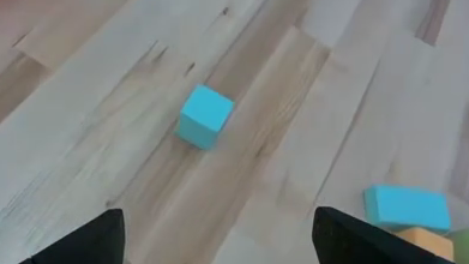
width (the light blue cube located at (x=208, y=107))	3.0 cm.
depth of the light blue cube located at (x=208, y=107)	27.3 cm.
